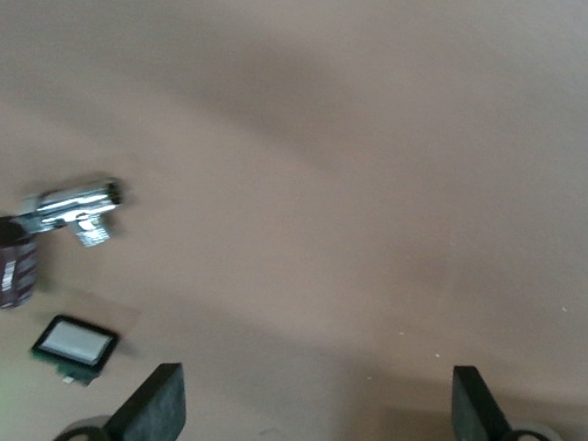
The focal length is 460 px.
> The dark cylinder at (11,266): offset from the fingertips, in the hand frame? [cm] Use a full sentence.
The move that takes the tool tip to the dark cylinder at (11,266), in its own frame, is 20.7 cm left, 2.0 cm up and 13.0 cm forward.
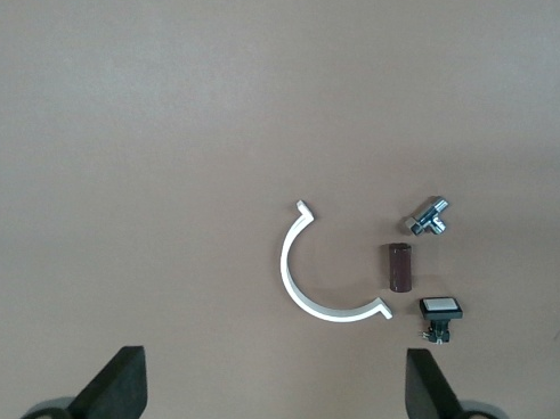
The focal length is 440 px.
> The chrome fitting at (429,218): offset from the fingertips, in the hand frame? [cm] Use a full sentence.
The move that takes the tool tip to the chrome fitting at (429,218), in its own frame, is 17.4 cm right, 1.1 cm up and 41.5 cm forward.
